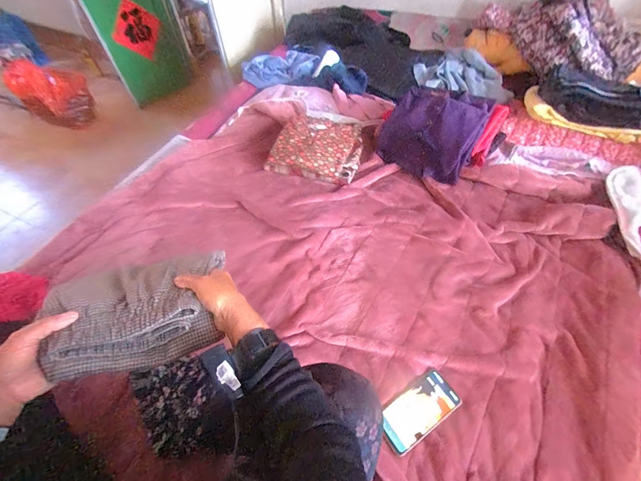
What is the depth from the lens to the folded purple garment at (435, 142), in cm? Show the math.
Opposite edges: (454, 92), (415, 177)
Actual size across the line of sight ≈ 28.7 cm
Size in the image = √((454 − 415)² + (177 − 92)²) = 94 px
Focal length ≈ 300 px
Depth = focal length × actual size ÷ size in the image = 300 × 28.7 ÷ 94 = 91.6 cm
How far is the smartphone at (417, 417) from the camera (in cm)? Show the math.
Opposite edges: (386, 439), (449, 384)
Actual size across the line of sight ≈ 16.2 cm
Size in the image = √((449 − 386)² + (439 − 384)²) = 84 px
Depth = focal length × actual size ÷ size in the image = 300 × 16.2 ÷ 84 = 57.9 cm
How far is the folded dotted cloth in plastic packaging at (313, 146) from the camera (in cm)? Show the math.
Opposite edges: (272, 145), (360, 161)
Actual size across the line of sight ≈ 28.5 cm
Size in the image = √((360 − 272)² + (161 − 145)²) = 89 px
Depth = focal length × actual size ÷ size in the image = 300 × 28.5 ÷ 89 = 96.1 cm
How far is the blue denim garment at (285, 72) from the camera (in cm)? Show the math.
Opposite edges: (242, 76), (321, 59)
Actual size across the line of sight ≈ 35.4 cm
Size in the image = √((321 − 242)² + (76 − 59)²) = 81 px
Depth = focal length × actual size ÷ size in the image = 300 × 35.4 ÷ 81 = 131.1 cm
